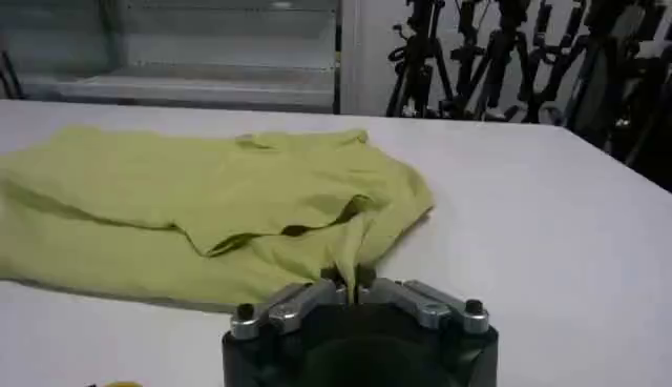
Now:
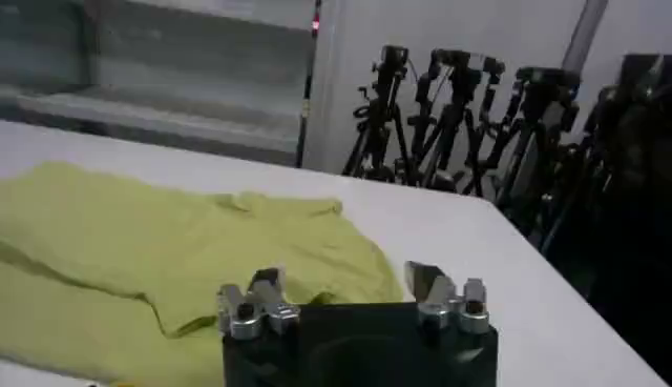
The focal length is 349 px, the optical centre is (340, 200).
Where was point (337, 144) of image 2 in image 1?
[374, 95]
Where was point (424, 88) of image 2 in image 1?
[468, 14]
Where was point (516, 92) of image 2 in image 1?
[577, 4]
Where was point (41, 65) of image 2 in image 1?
[73, 50]
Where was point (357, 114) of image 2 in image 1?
[393, 57]
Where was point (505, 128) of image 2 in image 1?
[565, 50]
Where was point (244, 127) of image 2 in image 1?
[276, 86]
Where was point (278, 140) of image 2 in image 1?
[312, 94]
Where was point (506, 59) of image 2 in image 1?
out of view
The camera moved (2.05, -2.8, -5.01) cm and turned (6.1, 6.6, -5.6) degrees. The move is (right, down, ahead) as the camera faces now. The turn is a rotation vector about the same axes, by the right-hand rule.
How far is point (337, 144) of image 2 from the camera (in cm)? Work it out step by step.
Same point in image 1: (374, 95)
Lens distortion: small
Corrected for the turn = (374, 95) rotated by (-6.1, -6.6, 5.6) degrees = (341, 137)
Parallax in y = 137 − 144 = -7 px, too small to triangulate
Depth ≈ 163.8 cm
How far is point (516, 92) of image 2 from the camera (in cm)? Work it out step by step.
Same point in image 1: (577, 4)
Lens distortion: small
Corrected for the turn = (577, 4) rotated by (-6.1, -6.6, 5.6) degrees = (527, 80)
Parallax in y = 80 − 92 = -12 px
Pixels from centre = 80 − 200 = -120 px
Depth = (focal length × move down − pixels from centre × move ahead) ÷ parallax = (349 × (-2.8) − (-120) × (-5.01)) ÷ (-12) = (-977.2 − 601.2) ÷ (-12) = -1578.4 ÷ (-12) = 131.5 cm
